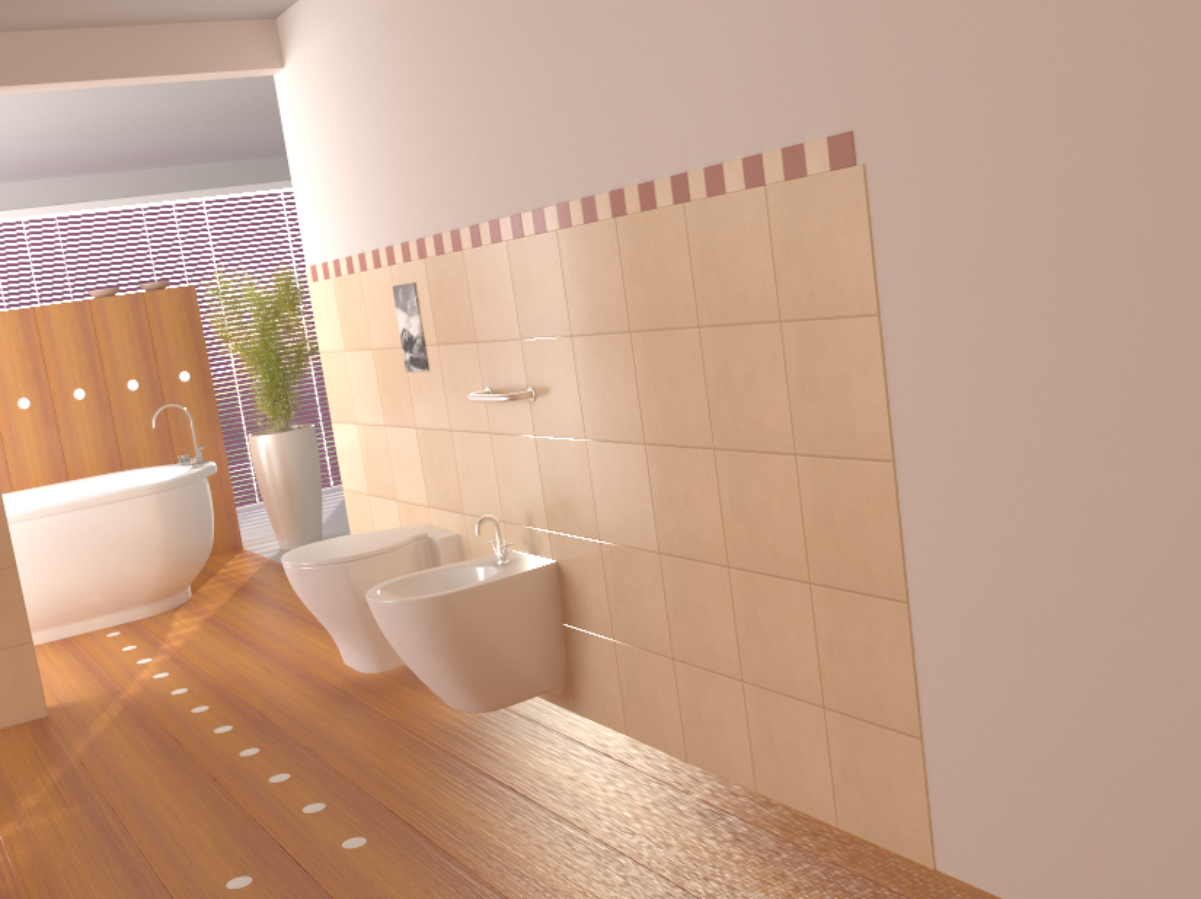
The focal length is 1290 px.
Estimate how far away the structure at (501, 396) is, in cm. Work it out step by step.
Edge pixels: (467, 396), (536, 393)
True span: about 19.1 cm
Apparent span = sqrt((536 - 467)^2 + (396 - 393)^2) = 69 px
Distance from the camera = focal length * true span / apparent span = 1290 * 19.1 / 69 = 357.1 cm
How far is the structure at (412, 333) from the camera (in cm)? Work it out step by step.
Edge pixels: (403, 284), (417, 371)
True span: about 28.2 cm
Apparent span = sqrt((417 - 403)^2 + (371 - 284)^2) = 88 px
Distance from the camera = focal length * true span / apparent span = 1290 * 28.2 / 88 = 413.4 cm
